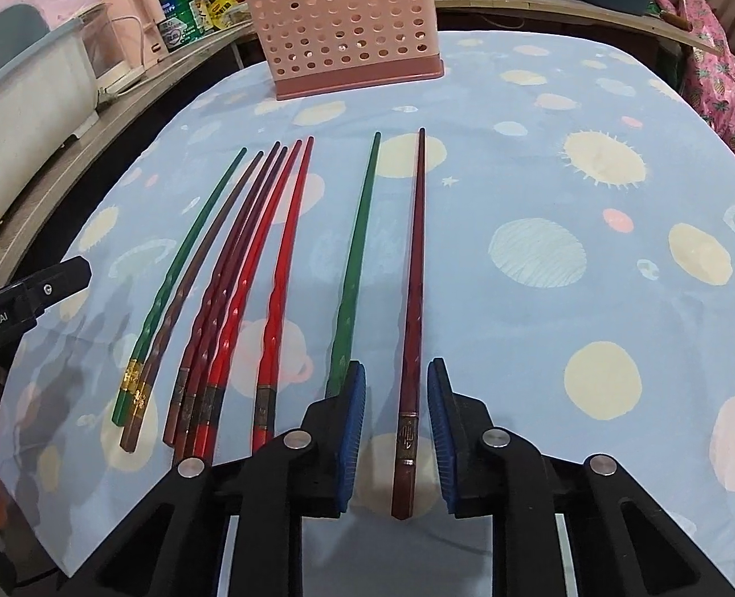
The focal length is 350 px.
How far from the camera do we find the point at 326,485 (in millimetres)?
69

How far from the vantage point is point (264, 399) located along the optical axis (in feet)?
0.470

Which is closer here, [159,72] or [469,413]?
[469,413]

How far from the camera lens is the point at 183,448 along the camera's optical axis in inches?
5.33

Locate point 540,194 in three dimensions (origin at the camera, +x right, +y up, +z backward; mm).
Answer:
(98, 59, -179)

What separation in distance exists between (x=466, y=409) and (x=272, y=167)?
0.233 meters

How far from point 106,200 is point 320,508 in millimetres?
423

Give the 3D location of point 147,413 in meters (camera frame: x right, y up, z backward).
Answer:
(-0.118, -0.061, -0.154)

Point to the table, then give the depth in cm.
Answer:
(490,130), 22.4 cm

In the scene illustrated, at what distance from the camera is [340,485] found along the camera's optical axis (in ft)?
0.229

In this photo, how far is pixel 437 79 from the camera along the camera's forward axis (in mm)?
293

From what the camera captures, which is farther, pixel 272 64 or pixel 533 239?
pixel 272 64

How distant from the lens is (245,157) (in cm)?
27.4

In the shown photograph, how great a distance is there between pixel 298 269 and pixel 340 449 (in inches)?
4.76

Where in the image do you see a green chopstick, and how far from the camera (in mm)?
(359,256), 179 mm

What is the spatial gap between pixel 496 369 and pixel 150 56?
89.8cm

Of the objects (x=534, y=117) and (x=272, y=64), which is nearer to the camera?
(x=534, y=117)

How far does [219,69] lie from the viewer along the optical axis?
558 mm

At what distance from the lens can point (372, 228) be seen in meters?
0.191
